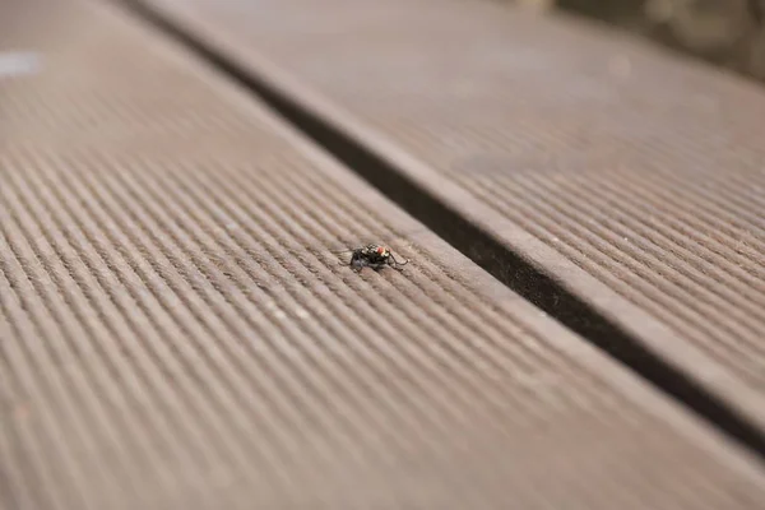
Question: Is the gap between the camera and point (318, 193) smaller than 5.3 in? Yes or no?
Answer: No.

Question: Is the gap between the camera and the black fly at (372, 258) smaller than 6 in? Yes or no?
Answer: No.

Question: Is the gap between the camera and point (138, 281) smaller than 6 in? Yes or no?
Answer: No.

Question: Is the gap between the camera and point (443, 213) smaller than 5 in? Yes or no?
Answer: No.

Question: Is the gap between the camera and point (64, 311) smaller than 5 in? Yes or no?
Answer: No.

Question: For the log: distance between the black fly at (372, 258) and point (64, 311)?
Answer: 5.4 cm.

